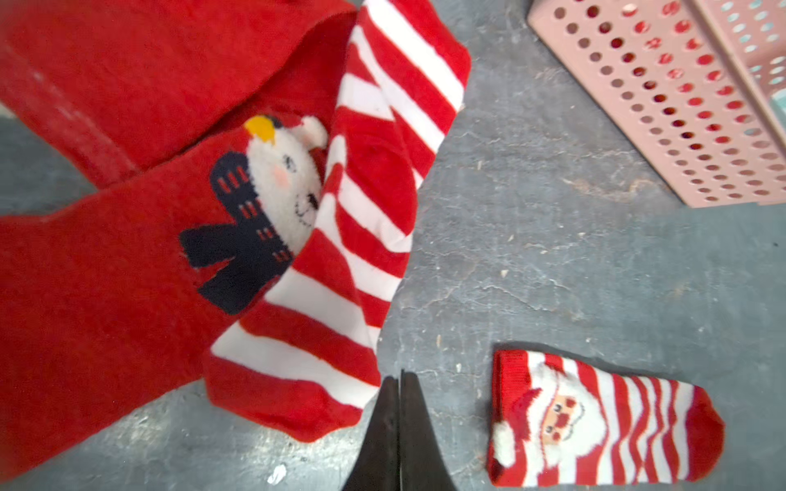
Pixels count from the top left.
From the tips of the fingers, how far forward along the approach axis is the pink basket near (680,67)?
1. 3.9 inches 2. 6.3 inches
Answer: 2. 6.3 inches
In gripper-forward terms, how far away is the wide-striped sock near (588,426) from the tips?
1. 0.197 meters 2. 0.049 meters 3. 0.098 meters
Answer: 2. 0.049 meters
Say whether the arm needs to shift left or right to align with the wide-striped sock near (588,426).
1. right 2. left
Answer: 1. right
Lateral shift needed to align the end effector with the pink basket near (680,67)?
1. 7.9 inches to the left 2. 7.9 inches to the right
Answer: 2. 7.9 inches to the right
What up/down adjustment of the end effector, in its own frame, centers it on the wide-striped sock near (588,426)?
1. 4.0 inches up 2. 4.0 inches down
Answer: 2. 4.0 inches down
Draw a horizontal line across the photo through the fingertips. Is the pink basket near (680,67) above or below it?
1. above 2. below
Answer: 1. above
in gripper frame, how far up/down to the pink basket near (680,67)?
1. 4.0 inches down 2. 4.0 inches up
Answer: 2. 4.0 inches up
